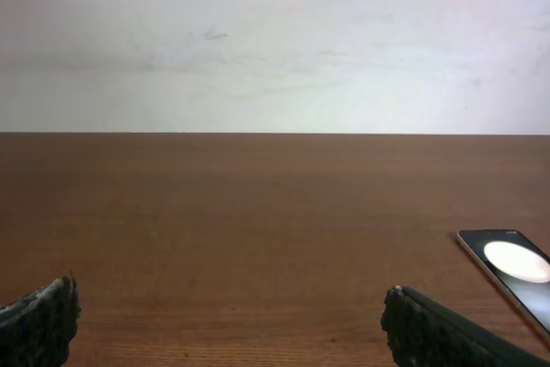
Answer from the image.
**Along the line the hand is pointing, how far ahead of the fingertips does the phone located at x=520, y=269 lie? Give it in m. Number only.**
0.182

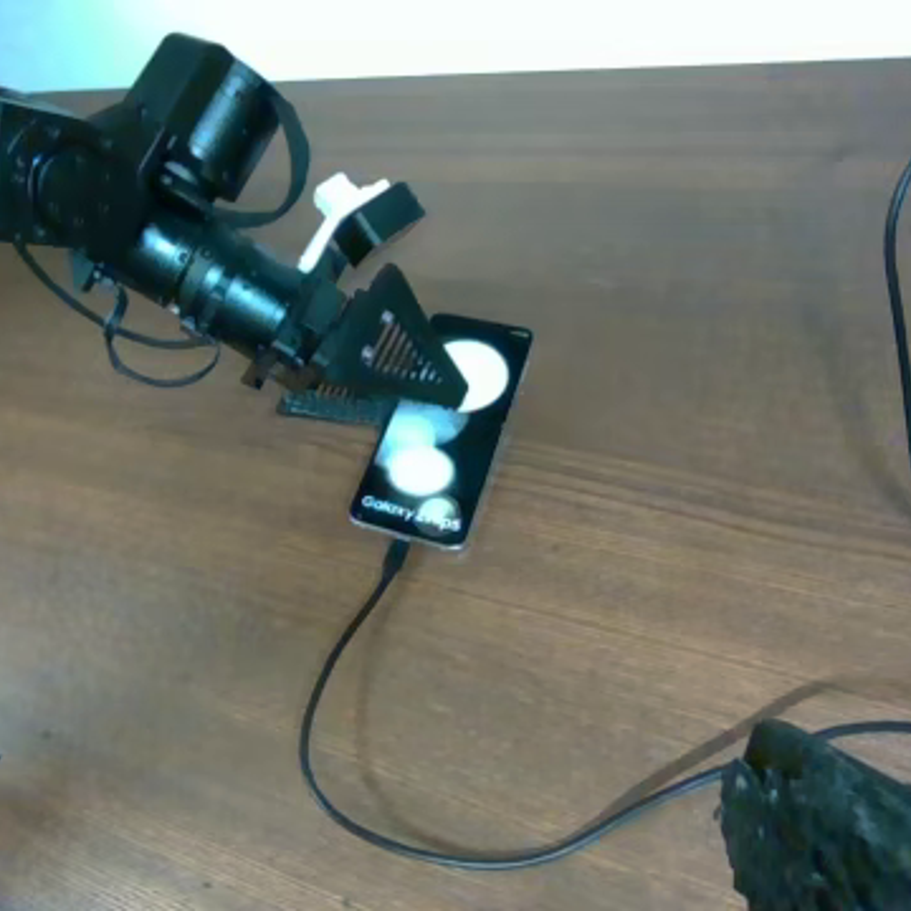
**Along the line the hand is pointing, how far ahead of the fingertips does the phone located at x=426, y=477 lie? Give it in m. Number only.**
0.367

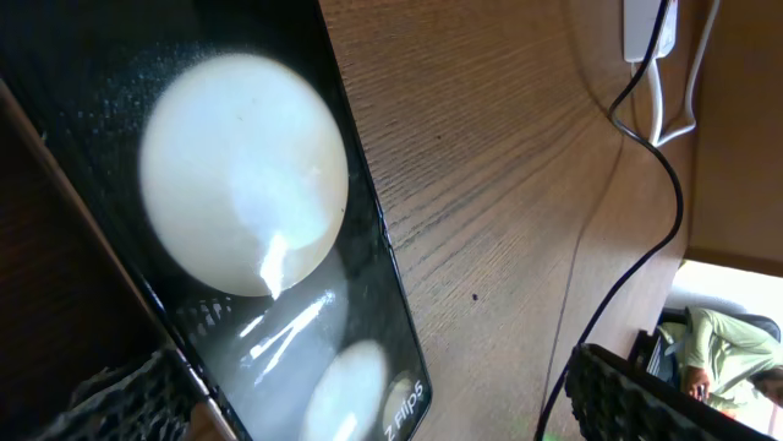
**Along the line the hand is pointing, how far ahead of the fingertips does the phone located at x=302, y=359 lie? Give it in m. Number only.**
0.010

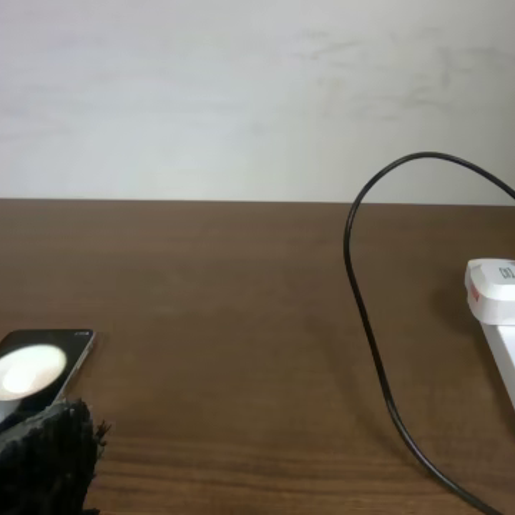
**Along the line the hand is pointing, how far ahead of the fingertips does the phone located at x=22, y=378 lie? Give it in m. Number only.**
0.192

